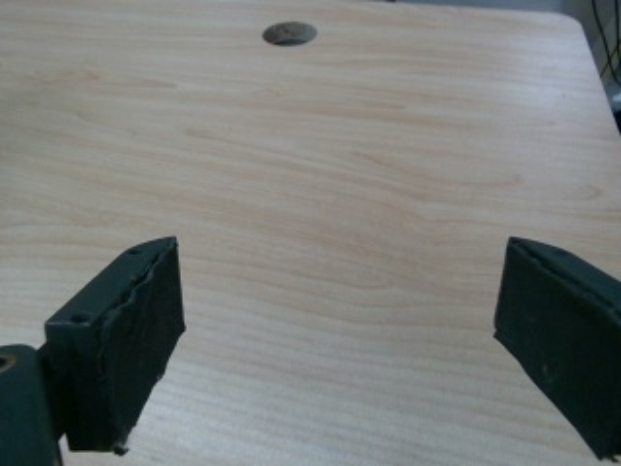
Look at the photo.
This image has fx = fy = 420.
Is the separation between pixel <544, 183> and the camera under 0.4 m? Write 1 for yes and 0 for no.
1

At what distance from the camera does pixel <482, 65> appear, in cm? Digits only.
34

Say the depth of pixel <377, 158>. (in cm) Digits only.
27

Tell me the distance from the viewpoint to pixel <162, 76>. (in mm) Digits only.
338

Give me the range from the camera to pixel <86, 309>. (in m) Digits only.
0.07

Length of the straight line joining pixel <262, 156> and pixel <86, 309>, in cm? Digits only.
21

